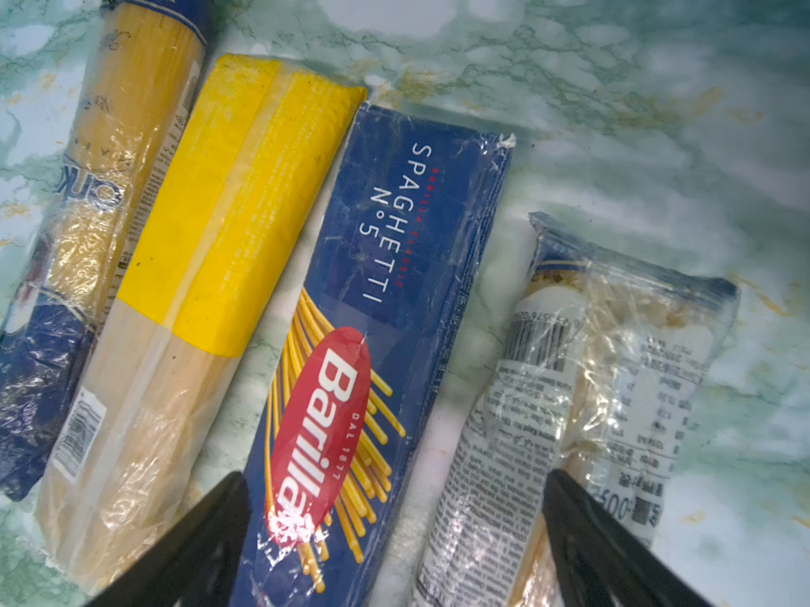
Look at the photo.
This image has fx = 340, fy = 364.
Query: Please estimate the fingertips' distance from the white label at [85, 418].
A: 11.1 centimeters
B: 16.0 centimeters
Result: B: 16.0 centimeters
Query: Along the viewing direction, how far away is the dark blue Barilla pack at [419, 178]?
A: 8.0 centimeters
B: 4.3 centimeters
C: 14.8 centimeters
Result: C: 14.8 centimeters
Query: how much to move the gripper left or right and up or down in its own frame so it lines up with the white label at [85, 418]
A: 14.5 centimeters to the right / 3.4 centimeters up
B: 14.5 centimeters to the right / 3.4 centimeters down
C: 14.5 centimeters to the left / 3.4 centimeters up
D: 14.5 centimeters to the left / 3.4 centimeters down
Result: D: 14.5 centimeters to the left / 3.4 centimeters down
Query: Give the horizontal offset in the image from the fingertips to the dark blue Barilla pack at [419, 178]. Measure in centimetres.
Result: 1.5 centimeters to the right
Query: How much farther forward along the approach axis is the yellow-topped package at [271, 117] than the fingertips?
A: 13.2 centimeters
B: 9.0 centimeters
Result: A: 13.2 centimeters
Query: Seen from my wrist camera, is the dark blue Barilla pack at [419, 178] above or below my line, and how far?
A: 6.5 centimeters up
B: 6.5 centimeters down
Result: A: 6.5 centimeters up
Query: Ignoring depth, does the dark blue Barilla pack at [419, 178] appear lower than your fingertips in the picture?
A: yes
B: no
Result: B: no
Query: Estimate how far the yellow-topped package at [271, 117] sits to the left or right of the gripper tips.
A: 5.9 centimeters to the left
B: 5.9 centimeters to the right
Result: A: 5.9 centimeters to the left
